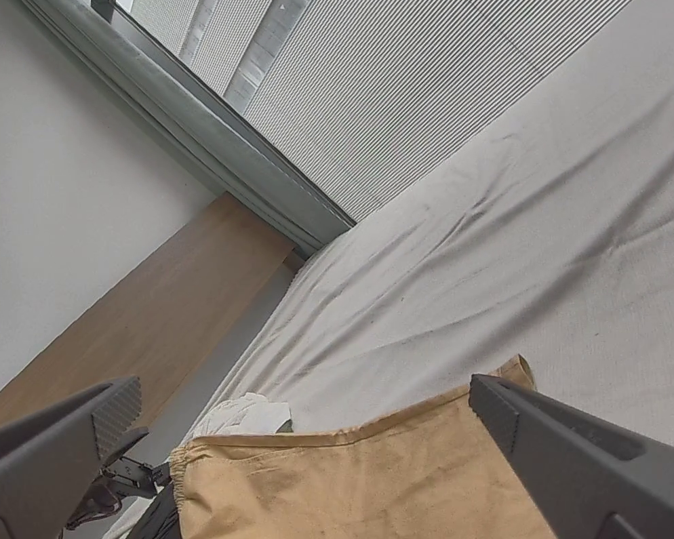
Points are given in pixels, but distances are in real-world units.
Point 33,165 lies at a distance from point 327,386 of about 1378 mm.
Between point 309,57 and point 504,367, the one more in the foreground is point 504,367.
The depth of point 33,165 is 1033 mm.
